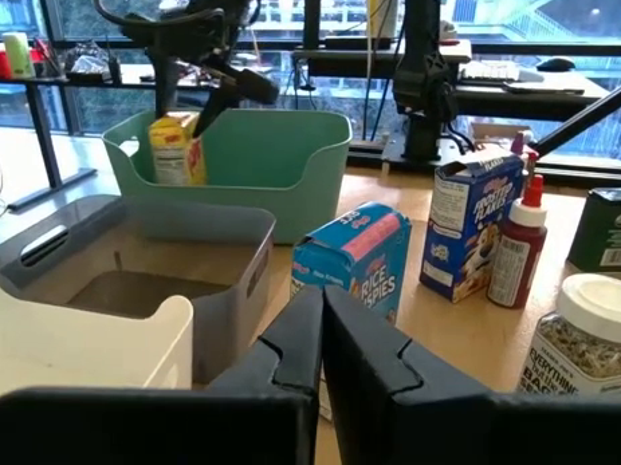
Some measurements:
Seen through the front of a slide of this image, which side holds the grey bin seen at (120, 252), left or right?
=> left
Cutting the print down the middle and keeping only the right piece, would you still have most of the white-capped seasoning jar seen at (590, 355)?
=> yes
